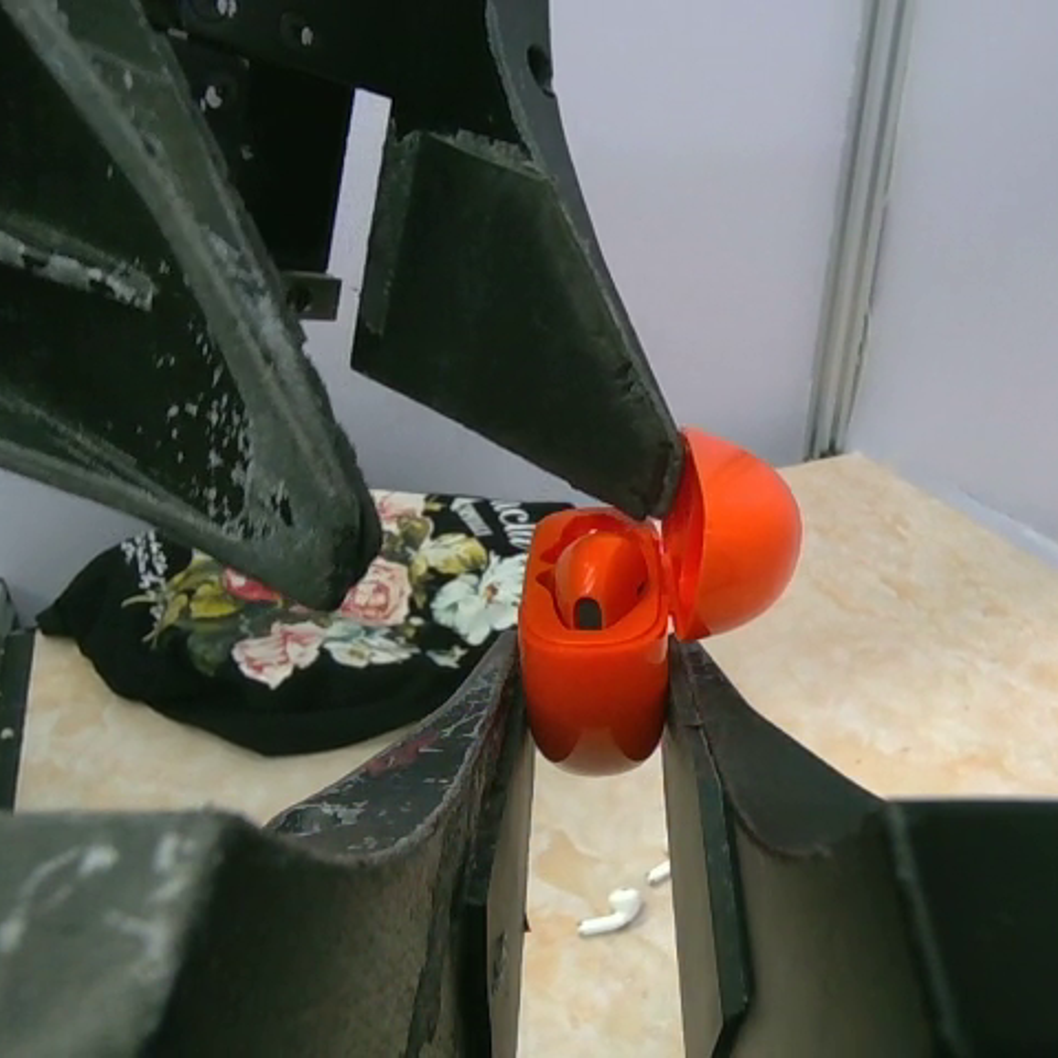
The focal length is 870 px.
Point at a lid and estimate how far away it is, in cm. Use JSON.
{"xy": [732, 530], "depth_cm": 11.4}
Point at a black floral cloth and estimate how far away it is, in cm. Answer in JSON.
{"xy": [188, 638], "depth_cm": 49.2}
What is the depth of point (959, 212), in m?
0.719
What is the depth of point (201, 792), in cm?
45.6
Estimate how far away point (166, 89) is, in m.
0.086
